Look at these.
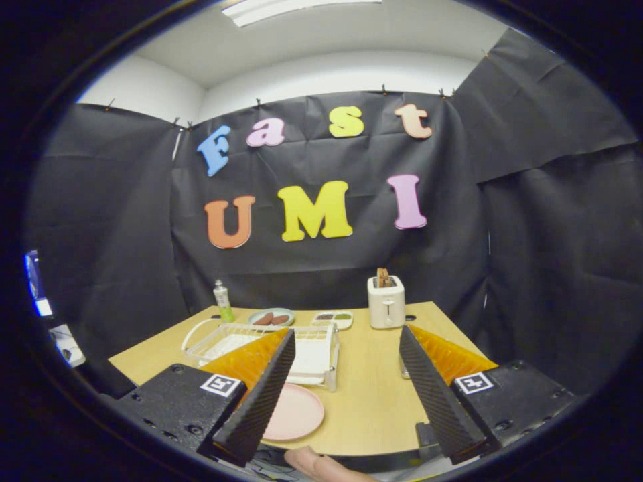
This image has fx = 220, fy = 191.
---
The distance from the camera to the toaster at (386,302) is 63.0 cm.
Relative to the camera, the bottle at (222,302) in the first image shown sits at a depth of 77.6 cm.
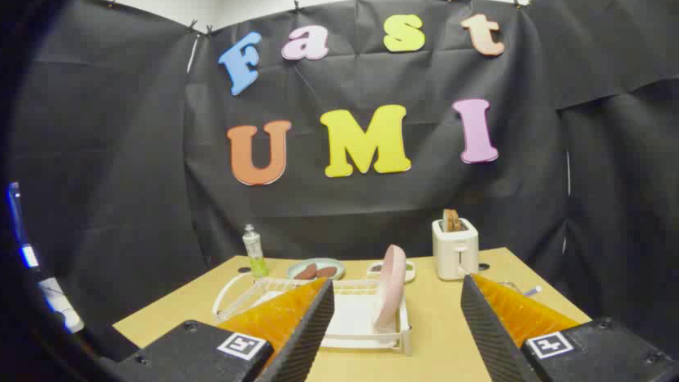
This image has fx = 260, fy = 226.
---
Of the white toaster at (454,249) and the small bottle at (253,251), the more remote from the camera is the small bottle.
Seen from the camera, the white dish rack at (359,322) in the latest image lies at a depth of 50.8 cm.
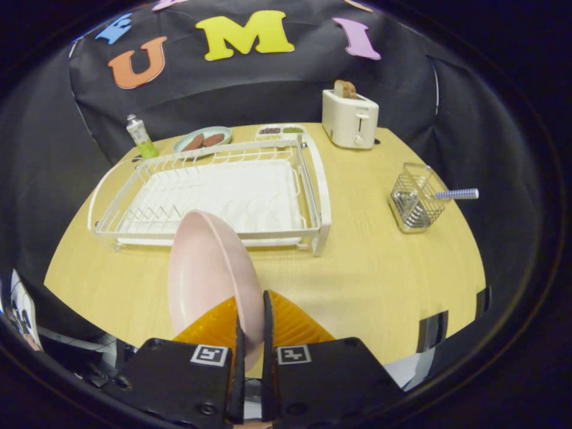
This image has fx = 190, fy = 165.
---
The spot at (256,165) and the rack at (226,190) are 10.4 cm apart.
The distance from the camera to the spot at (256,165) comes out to 41.8 cm.
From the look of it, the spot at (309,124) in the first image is 97.6 cm from the camera.
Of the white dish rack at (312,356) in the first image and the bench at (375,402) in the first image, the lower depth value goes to the bench.
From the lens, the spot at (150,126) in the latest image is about 59.3 cm away.
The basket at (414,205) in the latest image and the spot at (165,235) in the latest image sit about 36.7 cm from each other.
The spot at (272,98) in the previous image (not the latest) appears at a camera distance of 102.8 cm.
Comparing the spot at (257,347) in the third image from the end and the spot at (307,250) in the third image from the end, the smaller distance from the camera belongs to the spot at (257,347) in the third image from the end.
